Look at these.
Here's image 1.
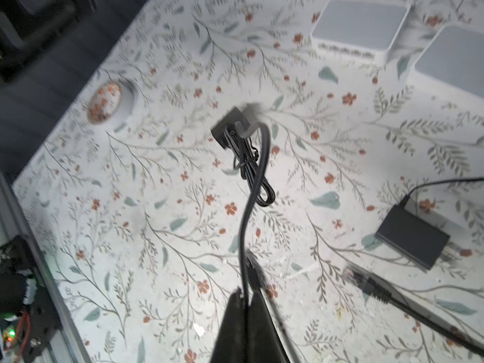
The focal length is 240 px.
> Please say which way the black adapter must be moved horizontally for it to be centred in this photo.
left
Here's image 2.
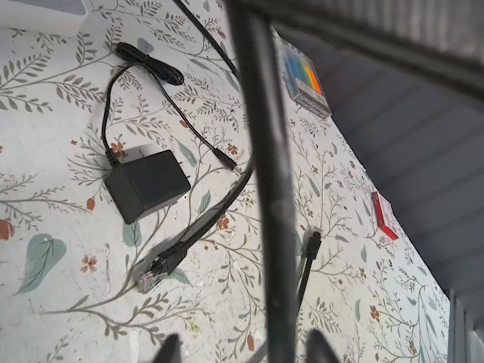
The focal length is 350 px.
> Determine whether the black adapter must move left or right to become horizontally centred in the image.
right
